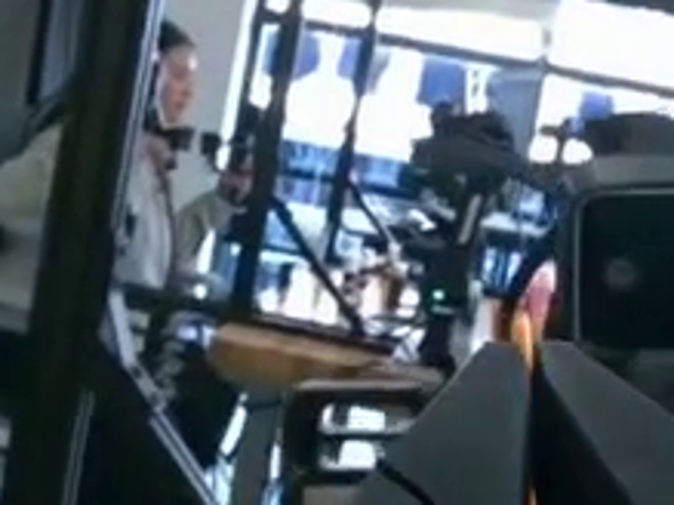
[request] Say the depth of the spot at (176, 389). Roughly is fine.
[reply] 178 centimeters
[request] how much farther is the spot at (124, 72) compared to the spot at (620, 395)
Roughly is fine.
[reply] 50 centimeters
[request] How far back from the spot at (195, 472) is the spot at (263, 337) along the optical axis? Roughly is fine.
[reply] 108 centimeters
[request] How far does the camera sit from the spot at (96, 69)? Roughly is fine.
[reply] 59 centimeters
